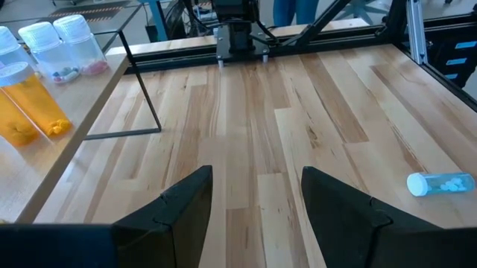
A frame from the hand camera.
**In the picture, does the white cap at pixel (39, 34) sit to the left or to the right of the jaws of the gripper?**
Left.

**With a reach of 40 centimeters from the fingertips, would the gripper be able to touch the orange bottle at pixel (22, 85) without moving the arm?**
Yes.

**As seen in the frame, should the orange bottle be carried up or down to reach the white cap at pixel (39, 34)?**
Up.

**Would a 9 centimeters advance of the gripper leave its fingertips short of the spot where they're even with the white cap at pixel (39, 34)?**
Yes.

